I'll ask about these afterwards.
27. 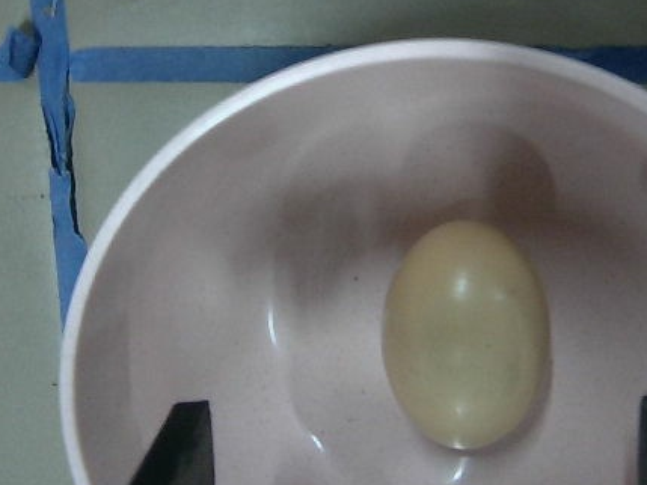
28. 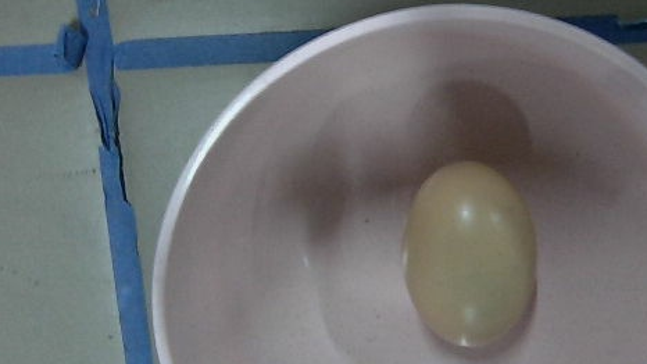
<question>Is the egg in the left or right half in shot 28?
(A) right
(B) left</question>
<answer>A</answer>
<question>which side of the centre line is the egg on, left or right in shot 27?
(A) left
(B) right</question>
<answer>B</answer>
